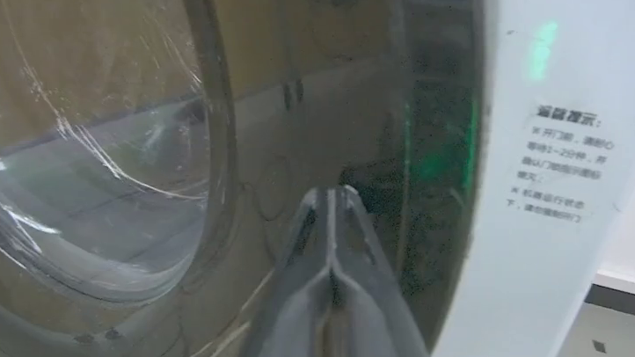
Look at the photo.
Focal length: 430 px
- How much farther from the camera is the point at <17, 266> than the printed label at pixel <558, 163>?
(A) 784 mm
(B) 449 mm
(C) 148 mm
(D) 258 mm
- (C)
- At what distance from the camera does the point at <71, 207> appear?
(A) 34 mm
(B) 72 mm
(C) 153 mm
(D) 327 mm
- (D)
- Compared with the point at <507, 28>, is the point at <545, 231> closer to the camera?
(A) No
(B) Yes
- (A)
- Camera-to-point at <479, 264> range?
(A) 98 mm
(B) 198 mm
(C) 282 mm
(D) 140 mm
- (B)
